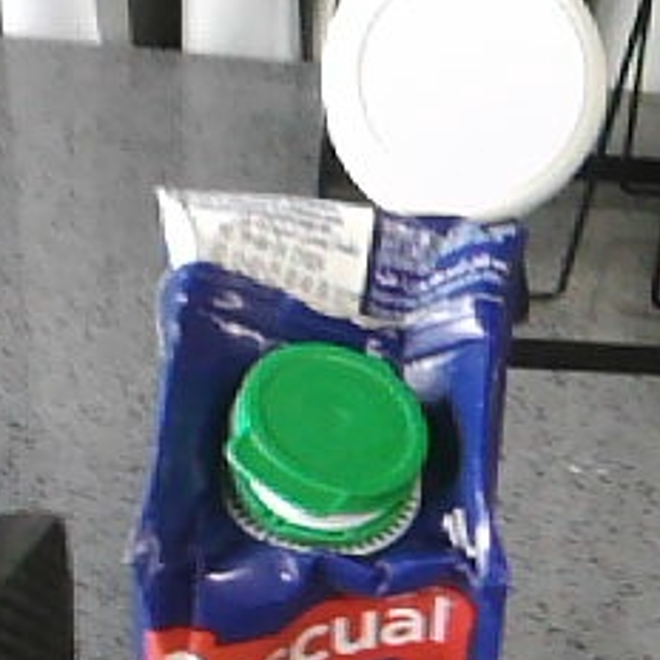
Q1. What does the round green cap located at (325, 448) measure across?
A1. 3.0 cm

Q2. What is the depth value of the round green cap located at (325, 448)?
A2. 21.1 cm

